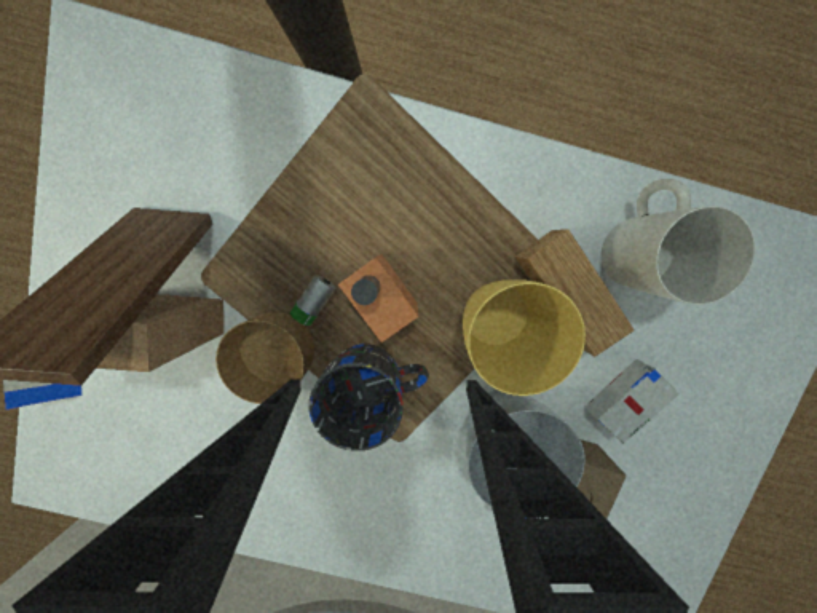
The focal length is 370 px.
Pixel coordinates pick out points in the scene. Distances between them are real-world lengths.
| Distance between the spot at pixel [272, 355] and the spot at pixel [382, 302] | 17 cm |
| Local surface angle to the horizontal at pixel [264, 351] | 0 degrees |
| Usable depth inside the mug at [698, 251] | 9 cm |
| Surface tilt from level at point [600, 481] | 0 degrees |
